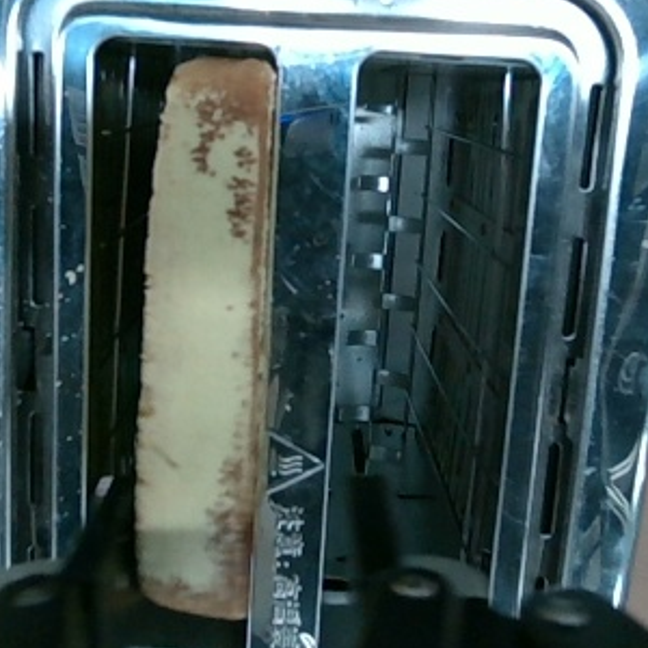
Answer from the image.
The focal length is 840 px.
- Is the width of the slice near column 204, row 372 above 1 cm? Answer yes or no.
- Yes.
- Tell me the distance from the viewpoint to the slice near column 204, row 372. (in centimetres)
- Around 13.8 cm.
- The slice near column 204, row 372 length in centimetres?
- Around 9.6 cm.
